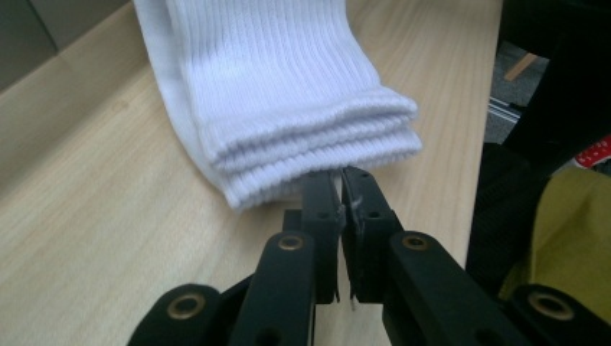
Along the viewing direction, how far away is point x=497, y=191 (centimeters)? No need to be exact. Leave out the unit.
20
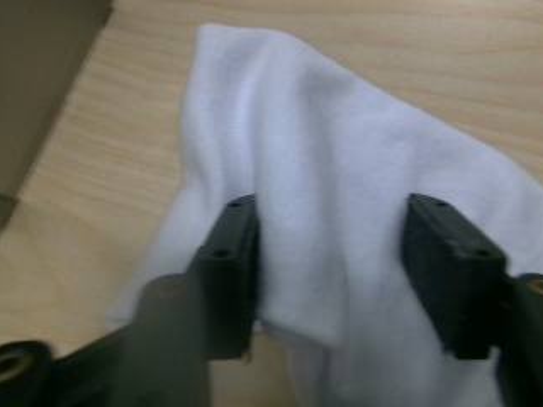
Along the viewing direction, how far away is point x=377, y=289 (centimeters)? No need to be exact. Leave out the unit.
9
